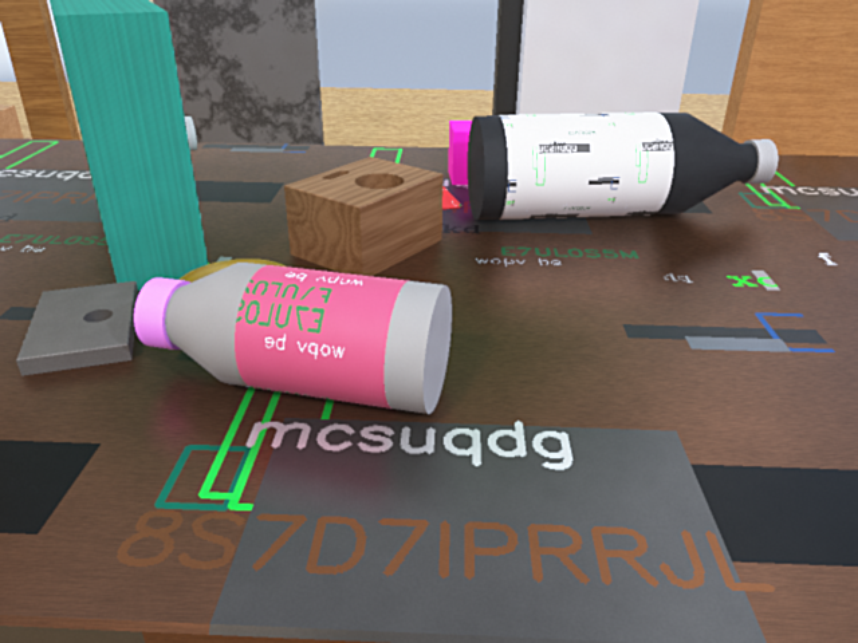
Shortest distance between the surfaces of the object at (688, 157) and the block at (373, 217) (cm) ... 2.7
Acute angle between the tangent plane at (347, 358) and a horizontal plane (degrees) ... 75
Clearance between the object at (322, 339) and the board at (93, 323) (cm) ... 1.6
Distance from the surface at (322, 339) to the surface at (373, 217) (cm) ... 13.6
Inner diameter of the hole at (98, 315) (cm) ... 1.3
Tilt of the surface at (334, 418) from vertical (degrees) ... 90
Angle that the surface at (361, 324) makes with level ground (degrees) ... 46
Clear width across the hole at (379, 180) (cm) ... 2.9
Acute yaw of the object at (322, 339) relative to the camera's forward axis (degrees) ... 77
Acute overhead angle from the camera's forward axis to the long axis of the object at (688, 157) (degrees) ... 84
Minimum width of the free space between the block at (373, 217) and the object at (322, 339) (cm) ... 7.6
